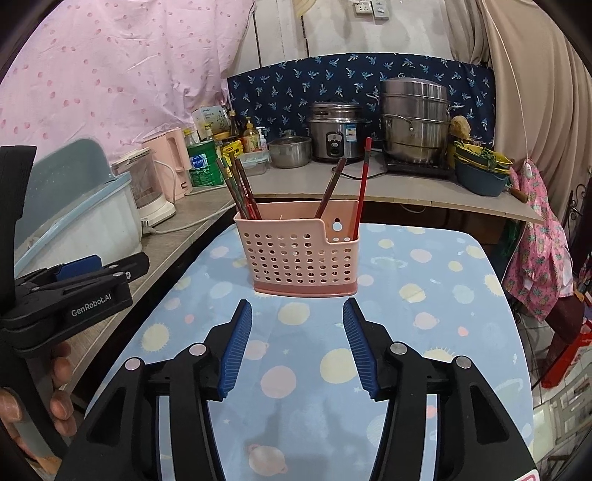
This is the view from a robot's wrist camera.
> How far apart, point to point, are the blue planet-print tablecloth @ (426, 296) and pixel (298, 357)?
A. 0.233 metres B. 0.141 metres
A
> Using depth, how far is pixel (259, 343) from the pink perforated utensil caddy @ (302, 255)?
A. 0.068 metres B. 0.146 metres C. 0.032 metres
B
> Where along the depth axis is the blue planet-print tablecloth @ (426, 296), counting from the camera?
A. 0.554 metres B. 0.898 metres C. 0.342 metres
C
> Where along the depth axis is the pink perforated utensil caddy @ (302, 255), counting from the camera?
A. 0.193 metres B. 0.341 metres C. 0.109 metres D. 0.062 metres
B
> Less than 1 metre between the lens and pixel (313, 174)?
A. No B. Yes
B
